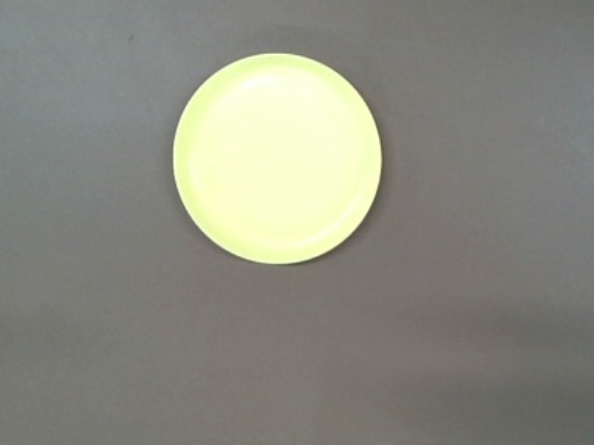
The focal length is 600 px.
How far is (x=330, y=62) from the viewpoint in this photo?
535 millimetres

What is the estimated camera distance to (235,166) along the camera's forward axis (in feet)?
1.777

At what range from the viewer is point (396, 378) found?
1.808ft

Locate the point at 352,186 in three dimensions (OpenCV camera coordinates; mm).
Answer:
(50, -32, 535)

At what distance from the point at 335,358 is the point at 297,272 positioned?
3.51 inches

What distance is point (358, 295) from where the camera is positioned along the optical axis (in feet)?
1.800

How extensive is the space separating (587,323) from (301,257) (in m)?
0.272

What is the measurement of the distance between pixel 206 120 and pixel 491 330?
0.324 meters

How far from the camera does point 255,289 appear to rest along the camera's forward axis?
21.84 inches

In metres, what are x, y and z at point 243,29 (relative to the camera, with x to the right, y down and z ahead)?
(-0.047, -0.170, 0.537)

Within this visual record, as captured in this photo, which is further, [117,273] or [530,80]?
[117,273]

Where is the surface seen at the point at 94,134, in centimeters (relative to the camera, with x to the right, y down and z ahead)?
(-18.5, -8.0, 55.3)

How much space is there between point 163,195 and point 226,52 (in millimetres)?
141

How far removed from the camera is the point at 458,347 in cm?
54.5

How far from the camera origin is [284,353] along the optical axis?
557 mm

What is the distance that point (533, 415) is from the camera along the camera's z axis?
544 mm

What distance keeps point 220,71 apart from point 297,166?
0.106 metres

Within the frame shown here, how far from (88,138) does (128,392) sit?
242 millimetres

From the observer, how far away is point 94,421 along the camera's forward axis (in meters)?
0.574
